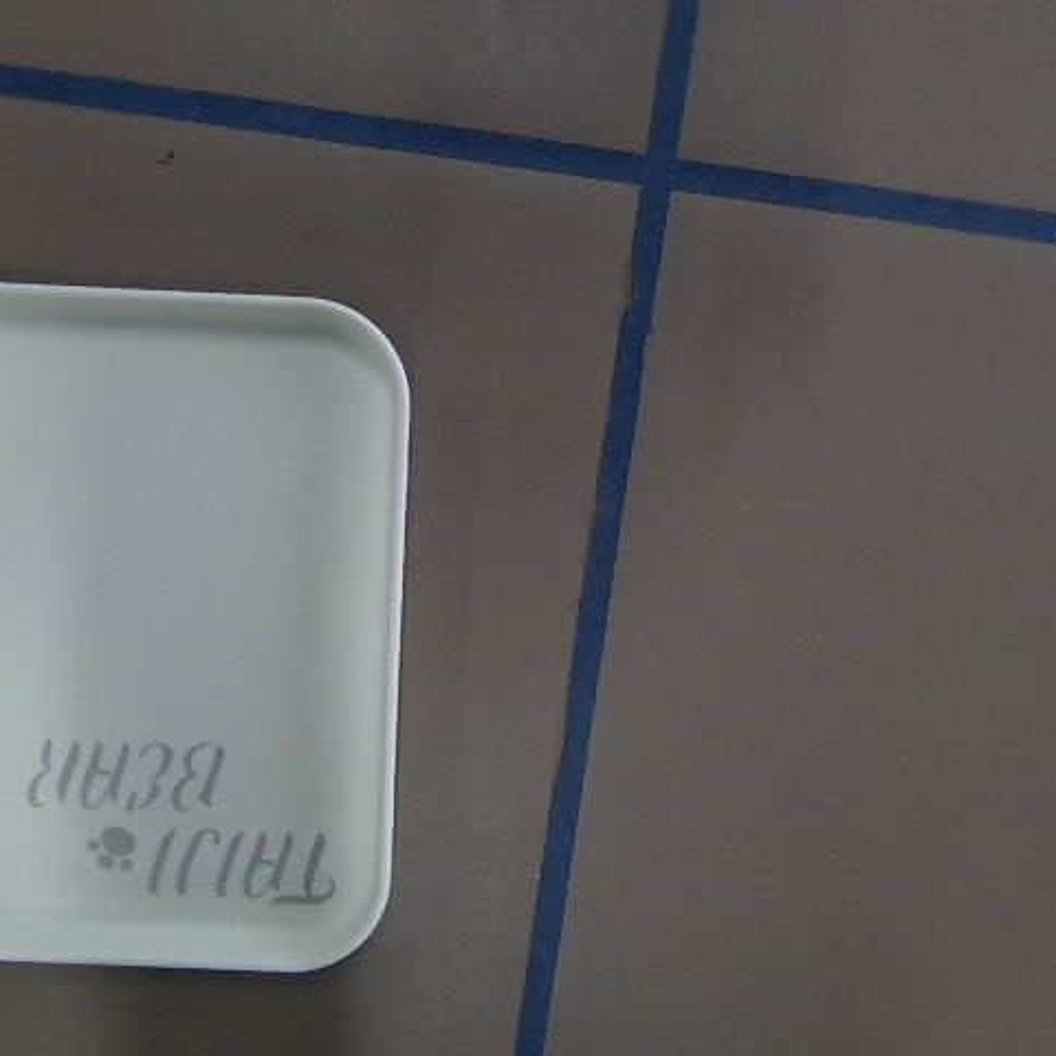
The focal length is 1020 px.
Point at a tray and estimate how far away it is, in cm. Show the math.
Pixel: (97, 518)
Edge pixels: (74, 960), (100, 291)
Span in the image = sqrt((100 - 74)**2 + (960 - 291)**2) = 670 px
Actual span ~ 22.6 cm
Distance from the camera = focal length * actual span / span in the image = 1020 * 22.6 / 670 = 34.4 cm
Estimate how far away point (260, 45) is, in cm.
32.8
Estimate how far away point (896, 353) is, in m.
0.34
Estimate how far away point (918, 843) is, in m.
0.36
